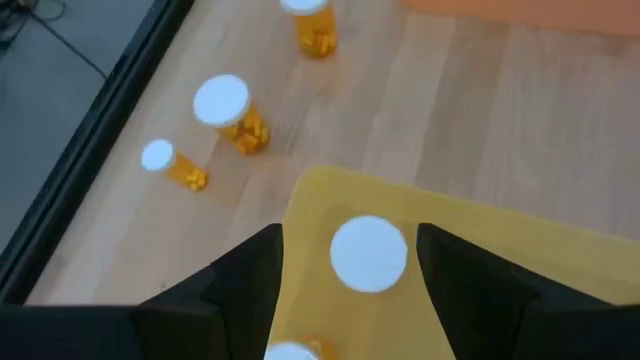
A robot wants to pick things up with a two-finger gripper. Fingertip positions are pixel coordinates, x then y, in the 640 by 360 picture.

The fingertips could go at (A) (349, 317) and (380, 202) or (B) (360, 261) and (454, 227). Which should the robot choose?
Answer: A

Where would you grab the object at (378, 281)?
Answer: [[322, 272], [417, 243]]

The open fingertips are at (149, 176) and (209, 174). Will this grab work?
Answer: Yes

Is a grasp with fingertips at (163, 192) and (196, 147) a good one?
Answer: Yes

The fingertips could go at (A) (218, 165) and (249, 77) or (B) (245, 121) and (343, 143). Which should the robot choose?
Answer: A

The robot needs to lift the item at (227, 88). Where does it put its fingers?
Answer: [[205, 144], [267, 96]]

